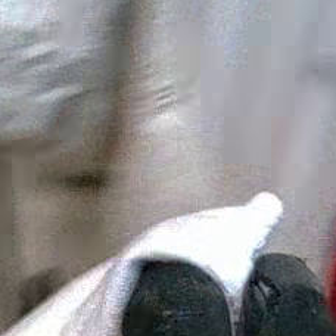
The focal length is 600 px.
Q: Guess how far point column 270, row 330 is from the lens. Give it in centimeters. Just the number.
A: 7.0
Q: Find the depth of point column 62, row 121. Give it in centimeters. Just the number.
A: 58.6
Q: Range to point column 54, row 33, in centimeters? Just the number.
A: 51.1
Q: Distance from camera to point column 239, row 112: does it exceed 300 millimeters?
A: yep
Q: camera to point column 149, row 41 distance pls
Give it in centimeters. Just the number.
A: 51.0
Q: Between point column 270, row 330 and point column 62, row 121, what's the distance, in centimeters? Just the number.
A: 53.2
